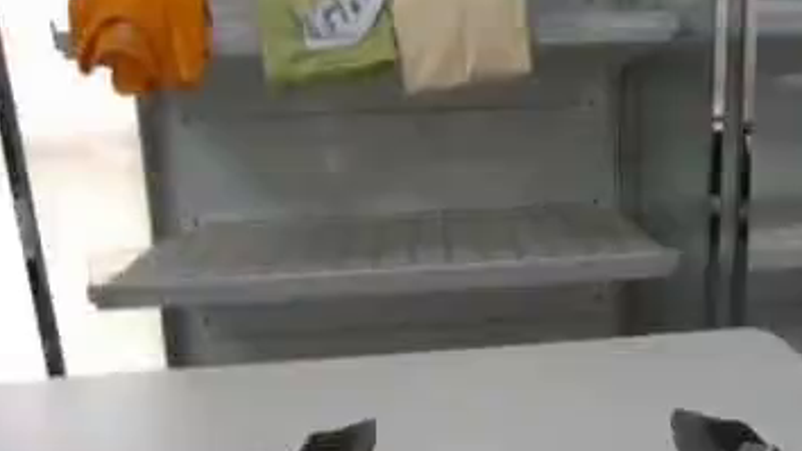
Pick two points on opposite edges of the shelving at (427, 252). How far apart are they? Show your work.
True size ~ 86.5 cm
Edges: (128, 269), (651, 241)
Apparent size = sqrt((651 - 128)**2 + (269 - 241)**2) = 524 px
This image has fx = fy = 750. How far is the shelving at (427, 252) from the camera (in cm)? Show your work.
Distance = focal length * true size / apparent size = 750 * 86.5 / 524 = 123.8 cm
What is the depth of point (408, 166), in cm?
149.3
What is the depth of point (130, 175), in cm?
163.3
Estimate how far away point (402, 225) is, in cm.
142.5
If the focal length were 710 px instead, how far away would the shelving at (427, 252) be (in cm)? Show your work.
Distance = focal length * true size / apparent size = 710 * 86.5 / 524 = 117.2 cm
